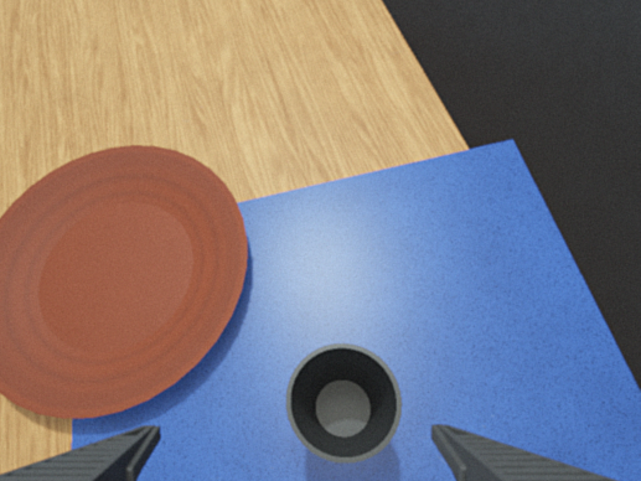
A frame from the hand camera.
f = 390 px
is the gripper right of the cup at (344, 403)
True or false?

False.

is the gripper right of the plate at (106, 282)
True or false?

True.

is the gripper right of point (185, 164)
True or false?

True.

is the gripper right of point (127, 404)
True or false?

True.

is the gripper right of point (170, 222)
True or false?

True.

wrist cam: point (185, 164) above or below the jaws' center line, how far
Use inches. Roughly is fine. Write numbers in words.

Up: five inches.

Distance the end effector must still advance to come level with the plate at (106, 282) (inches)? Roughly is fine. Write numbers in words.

Nine inches.

